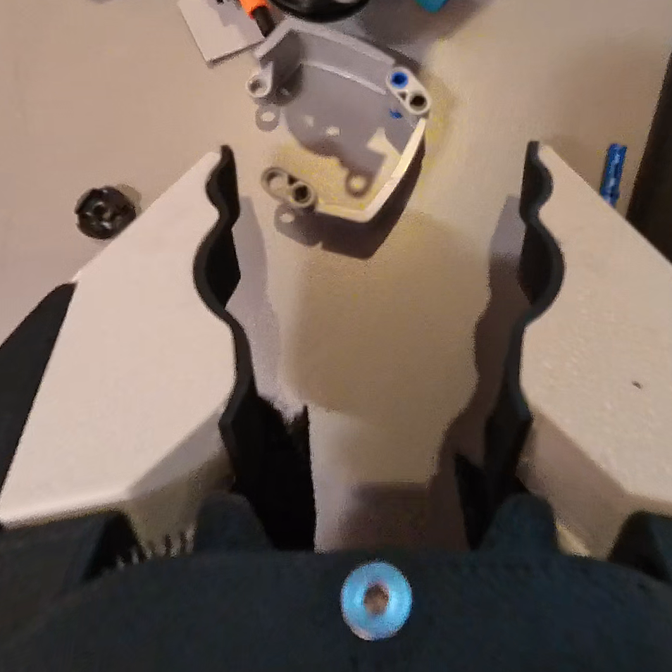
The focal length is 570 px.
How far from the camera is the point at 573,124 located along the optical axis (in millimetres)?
161

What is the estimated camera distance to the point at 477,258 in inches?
6.51

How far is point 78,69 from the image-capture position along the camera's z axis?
0.171m

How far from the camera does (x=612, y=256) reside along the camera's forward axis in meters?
0.091

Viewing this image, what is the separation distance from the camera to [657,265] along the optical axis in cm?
8.8

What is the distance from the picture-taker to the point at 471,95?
16.3cm

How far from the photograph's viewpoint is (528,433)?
72mm

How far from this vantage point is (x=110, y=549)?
0.223ft
